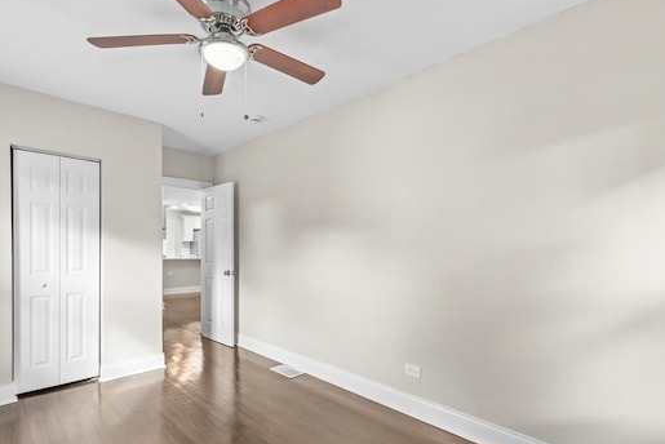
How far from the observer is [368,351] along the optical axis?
3211 mm

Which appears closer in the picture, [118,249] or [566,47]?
[566,47]

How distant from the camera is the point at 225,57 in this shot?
6.22 feet

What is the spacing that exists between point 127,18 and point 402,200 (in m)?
2.44

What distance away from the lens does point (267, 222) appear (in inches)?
173

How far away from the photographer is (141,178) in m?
3.79

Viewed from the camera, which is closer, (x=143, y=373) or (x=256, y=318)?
(x=143, y=373)

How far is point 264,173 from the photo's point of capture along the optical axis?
14.7 ft

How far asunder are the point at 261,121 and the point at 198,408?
3.13m

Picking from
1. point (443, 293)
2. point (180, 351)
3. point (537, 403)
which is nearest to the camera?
point (537, 403)

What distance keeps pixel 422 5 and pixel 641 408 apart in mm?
2639

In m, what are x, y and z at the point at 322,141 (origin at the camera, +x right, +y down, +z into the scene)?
(-0.13, -0.89, 3.76)

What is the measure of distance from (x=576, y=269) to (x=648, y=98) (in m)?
1.01

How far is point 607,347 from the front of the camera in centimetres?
205

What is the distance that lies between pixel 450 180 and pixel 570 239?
0.91m

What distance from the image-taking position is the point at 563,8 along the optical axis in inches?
89.3

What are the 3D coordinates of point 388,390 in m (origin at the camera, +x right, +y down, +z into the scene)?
(0.50, 1.54, 3.03)

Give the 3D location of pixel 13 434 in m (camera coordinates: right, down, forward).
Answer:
(-2.46, 1.63, 2.32)

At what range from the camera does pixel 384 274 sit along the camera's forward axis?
313 cm

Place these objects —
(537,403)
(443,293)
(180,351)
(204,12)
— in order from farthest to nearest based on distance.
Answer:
(180,351), (443,293), (537,403), (204,12)

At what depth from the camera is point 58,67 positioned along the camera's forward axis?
2.68 meters

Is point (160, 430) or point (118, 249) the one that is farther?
point (118, 249)

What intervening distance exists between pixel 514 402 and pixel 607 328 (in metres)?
0.77
